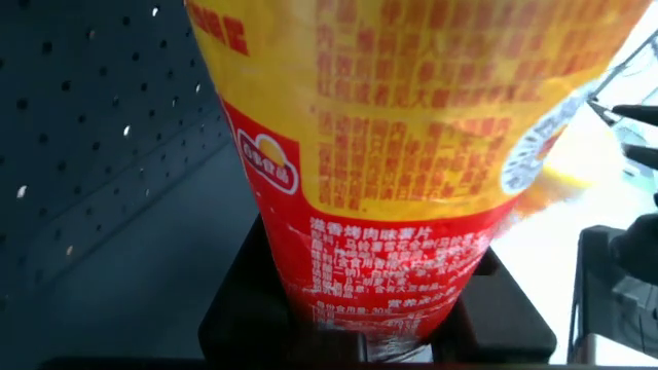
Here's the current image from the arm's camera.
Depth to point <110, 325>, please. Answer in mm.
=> roughly 243 mm
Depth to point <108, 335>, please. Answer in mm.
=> roughly 239 mm
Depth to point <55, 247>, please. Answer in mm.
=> roughly 244 mm
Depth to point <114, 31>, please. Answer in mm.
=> roughly 212 mm
